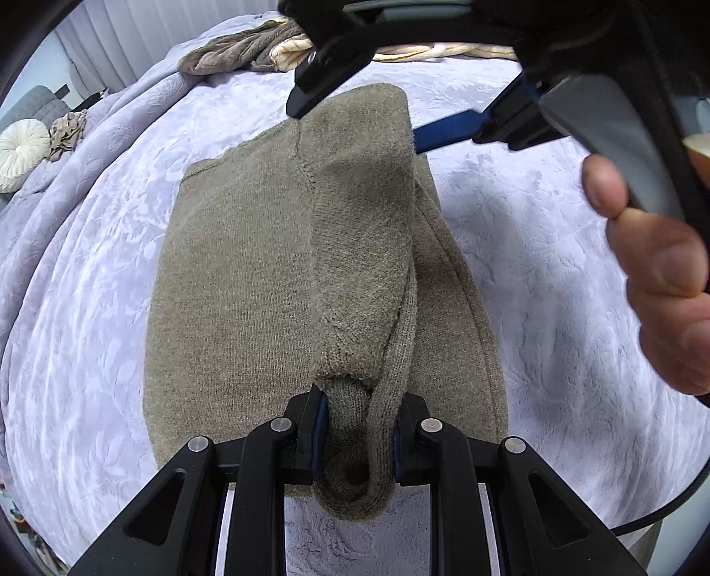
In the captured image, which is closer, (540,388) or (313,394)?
(313,394)

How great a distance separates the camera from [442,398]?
0.403 ft

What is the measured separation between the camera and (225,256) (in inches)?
5.80

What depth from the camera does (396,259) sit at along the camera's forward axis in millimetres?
108

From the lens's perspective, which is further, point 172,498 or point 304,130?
point 304,130

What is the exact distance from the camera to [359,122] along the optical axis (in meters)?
0.13

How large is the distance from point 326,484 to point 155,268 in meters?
0.24

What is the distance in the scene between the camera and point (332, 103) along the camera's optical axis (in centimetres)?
14.3

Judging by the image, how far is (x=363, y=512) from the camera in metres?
0.08

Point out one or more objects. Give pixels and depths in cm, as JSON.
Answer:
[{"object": "olive-brown knit sweater", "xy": [240, 284], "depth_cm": 13.8}, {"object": "lavender bedspread", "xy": [533, 248], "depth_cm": 18.7}]

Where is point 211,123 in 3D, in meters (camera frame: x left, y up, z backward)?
(0.201, 0.246, -0.277)

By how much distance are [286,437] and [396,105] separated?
162mm

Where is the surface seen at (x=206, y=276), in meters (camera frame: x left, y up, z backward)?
(0.089, 0.016, -0.144)

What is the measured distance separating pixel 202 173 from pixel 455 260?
0.23 meters

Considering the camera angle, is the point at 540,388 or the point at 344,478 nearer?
the point at 344,478

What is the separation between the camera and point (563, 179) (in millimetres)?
212

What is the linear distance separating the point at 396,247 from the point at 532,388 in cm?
13.1

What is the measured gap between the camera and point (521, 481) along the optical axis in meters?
0.05
